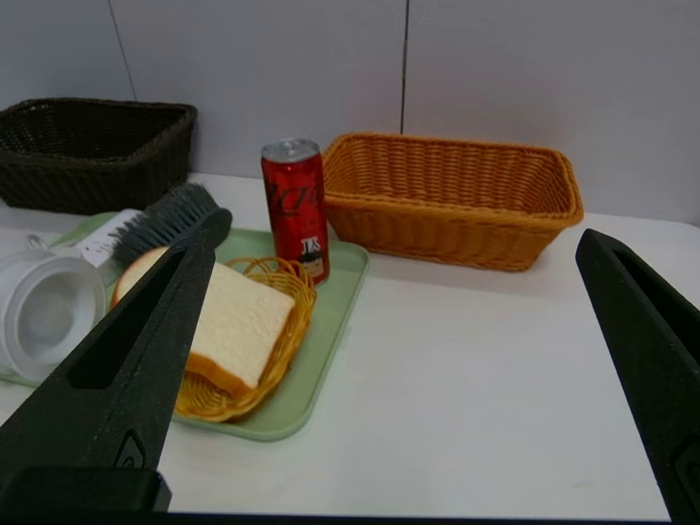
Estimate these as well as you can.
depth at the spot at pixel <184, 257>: 10.4 cm
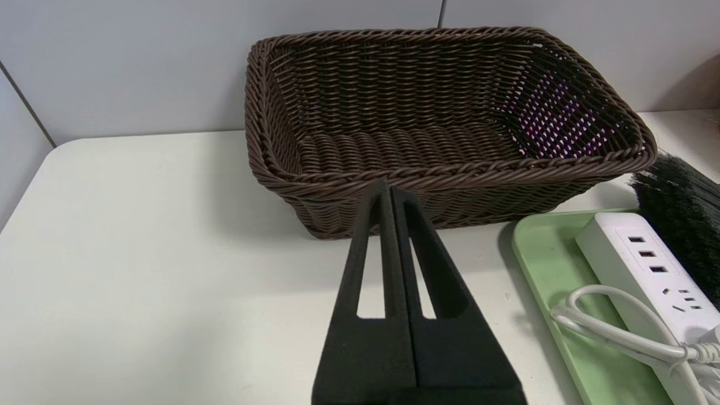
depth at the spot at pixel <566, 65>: 37.3 cm
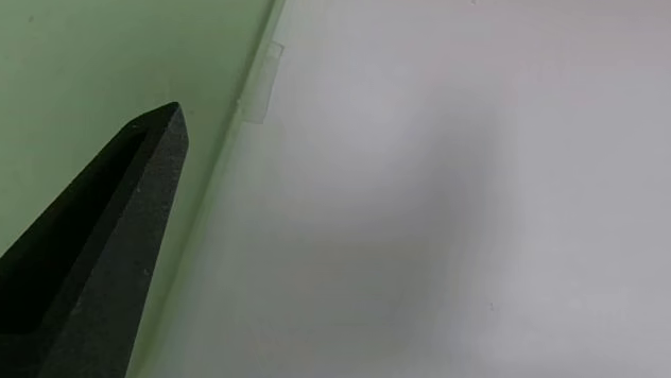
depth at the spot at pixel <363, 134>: 23.4 cm
